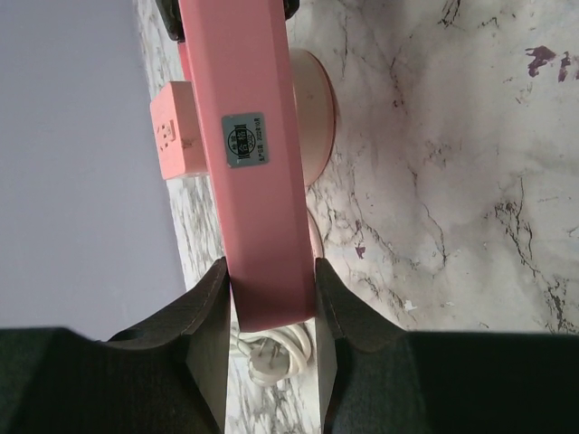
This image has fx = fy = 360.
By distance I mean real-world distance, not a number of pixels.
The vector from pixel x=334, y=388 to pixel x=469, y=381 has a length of 5.3 cm.
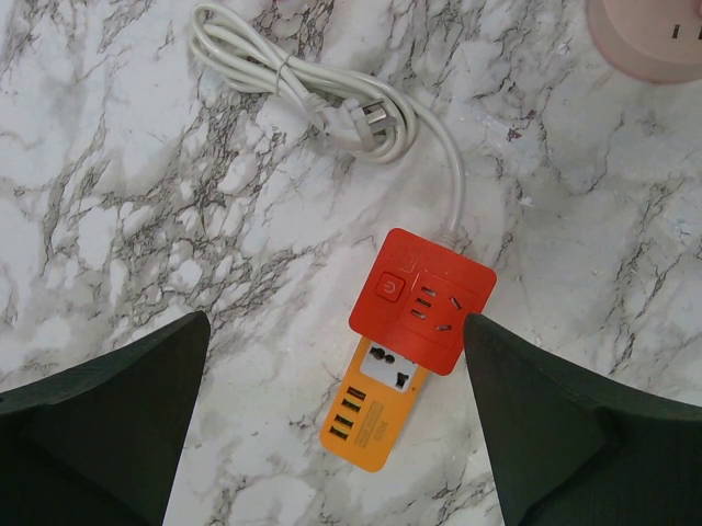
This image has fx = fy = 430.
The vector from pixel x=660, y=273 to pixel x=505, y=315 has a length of 9.9 cm.
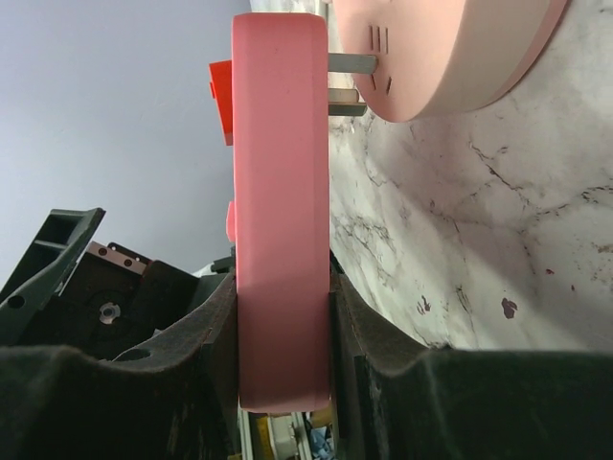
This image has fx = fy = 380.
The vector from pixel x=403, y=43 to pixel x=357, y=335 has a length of 8.6 cm.
